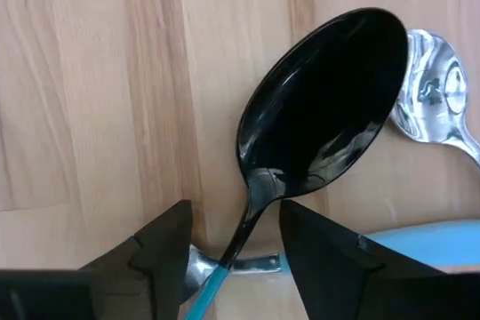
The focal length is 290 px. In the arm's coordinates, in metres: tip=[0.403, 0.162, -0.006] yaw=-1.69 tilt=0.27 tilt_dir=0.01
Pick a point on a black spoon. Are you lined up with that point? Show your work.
Black spoon: pixel (318, 108)
Going straight down, the gripper lands at: (234, 209)
Gap right in the picture ≈ 0.025 m
Gap up in the picture ≈ 0.037 m
Picture right, in the arm's axes = (cos(yaw), sin(yaw)) = (cos(-1.69), sin(-1.69)) = (-0.119, -0.993)
Picture up, in the arm's axes = (-sin(yaw), cos(yaw)) = (0.993, -0.119)
Move = gap right · picture right + gap up · picture up = 0.025 · (-0.119, -0.993) + 0.037 · (0.993, -0.119) = (0.034, -0.029) m
Goal = tip + move = (0.403, 0.162) + (0.034, -0.029) = (0.437, 0.133) m
Distance to move = √(0.034² + (-0.029)²) = 0.045 m
Lined up (within 0.02 m)? 0.045 ≥ 0.02, so no
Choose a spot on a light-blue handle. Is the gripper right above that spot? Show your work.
Light-blue handle: pixel (212, 285)
Going straight down, the gripper lands at: (234, 209)
Gap right in the picture ≈ -0.008 m
Gap up in the picture ≈ -0.024 m
Picture right, in the arm's axes = (cos(yaw), sin(yaw)) = (cos(-1.69), sin(-1.69)) = (-0.119, -0.993)
Picture up, in the arm's axes = (-sin(yaw), cos(yaw)) = (0.993, -0.119)
Move = gap right · picture right + gap up · picture up = -0.008 · (-0.119, -0.993) + (-0.024) · (0.993, -0.119) = (-0.023, 0.011) m
Goal = tip + move = (0.403, 0.162) + (-0.023, 0.011) = (0.380, 0.173) m
Distance to move = √((-0.023)² + 0.011²) = 0.025 m
Lined up (within 0.02 m)? 0.025 ≥ 0.02, so no
